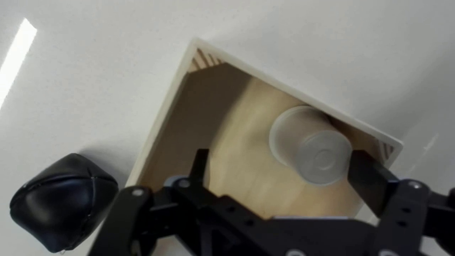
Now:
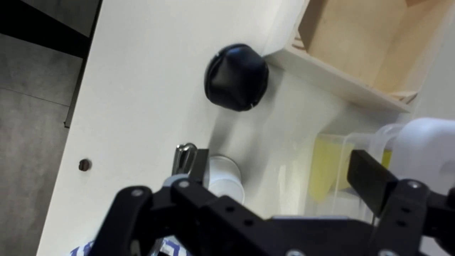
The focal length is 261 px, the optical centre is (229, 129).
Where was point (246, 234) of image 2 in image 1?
on the gripper
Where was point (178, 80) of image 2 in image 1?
[18, 169]
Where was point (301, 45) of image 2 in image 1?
hidden
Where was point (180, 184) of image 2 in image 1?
on the gripper
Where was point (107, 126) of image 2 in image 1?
out of view
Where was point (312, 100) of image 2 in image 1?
hidden
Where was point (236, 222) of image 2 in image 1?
on the gripper
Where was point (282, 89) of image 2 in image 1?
hidden
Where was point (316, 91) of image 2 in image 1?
hidden
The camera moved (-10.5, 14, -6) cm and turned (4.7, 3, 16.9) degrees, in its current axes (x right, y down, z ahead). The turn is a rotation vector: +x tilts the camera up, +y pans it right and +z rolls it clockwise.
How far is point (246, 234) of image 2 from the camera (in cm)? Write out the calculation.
Same point in image 1: it moves with the camera, so can't triangulate
Depth by eye ~ 7.9 cm
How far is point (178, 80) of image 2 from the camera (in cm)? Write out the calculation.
Same point in image 1: (18, 169)
Lens distortion: small
Corrected for the turn = (18, 169) rotated by (-4.7, -3, -16.9) degrees = (14, 260)
Shift in y = 260 - 80 = 180 px
Pixels from centre = 260 - 129 = 131 px
Depth = (focal length * move down - pixels from centre * move ahead) / shift = (261 * 14 - 131 * (-6)) / 180 = (3654 - (-786)) / 180 = 4440 / 180 = 24.7 cm
